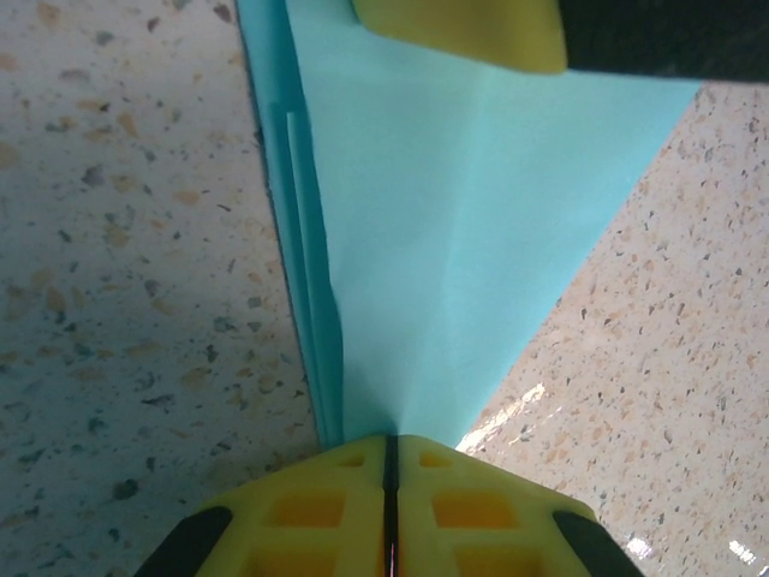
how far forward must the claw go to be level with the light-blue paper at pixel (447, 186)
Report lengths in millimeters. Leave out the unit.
16

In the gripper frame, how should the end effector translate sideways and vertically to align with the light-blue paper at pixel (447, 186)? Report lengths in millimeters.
right: 10 / up: 51

